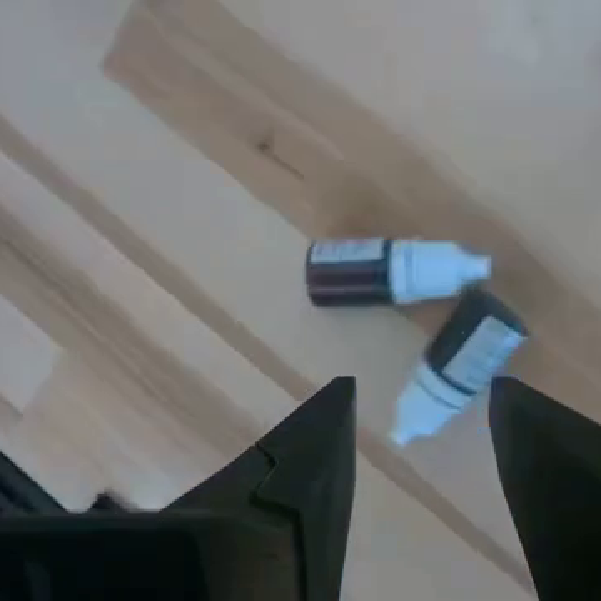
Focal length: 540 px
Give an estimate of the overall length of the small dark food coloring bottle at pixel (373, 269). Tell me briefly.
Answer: Estimated 2 inches.
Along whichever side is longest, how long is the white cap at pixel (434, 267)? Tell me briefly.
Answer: 1 inch, roughly.
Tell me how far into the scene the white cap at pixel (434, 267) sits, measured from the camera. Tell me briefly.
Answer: About 6 inches.
